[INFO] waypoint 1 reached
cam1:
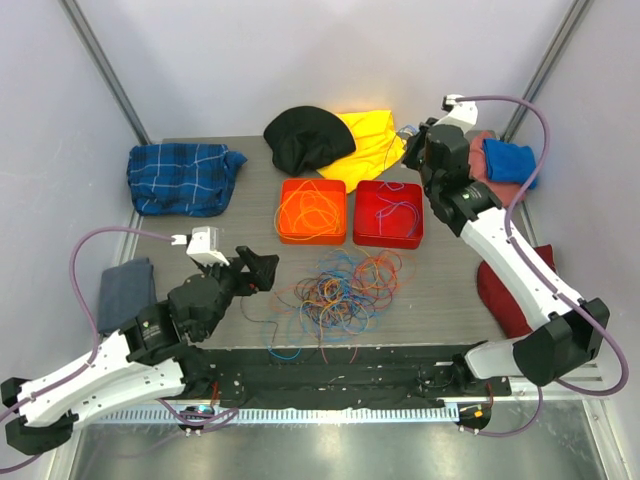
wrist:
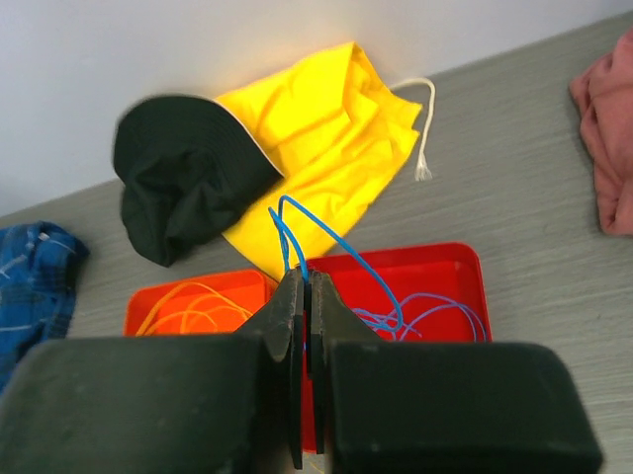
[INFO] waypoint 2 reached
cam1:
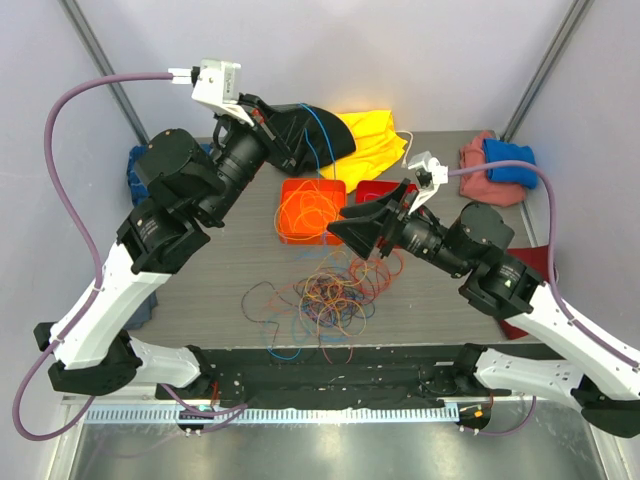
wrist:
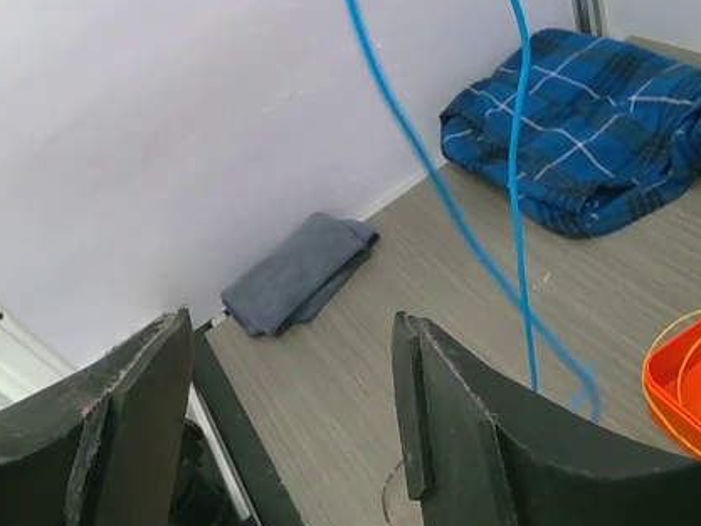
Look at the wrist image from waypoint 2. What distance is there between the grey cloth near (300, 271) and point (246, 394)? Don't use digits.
sixteen centimetres
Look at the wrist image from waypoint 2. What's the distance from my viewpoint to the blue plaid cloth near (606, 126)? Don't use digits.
seventy-five centimetres
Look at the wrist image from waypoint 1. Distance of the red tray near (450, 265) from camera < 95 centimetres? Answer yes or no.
yes
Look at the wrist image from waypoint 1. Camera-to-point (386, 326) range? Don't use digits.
forty centimetres
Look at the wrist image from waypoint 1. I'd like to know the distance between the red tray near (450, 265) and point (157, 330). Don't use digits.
thirty-seven centimetres
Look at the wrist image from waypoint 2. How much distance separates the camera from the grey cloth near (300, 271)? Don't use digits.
seventy-nine centimetres
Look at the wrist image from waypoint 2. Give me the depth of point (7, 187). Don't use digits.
sixty-nine centimetres
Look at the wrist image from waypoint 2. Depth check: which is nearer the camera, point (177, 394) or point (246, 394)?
point (177, 394)
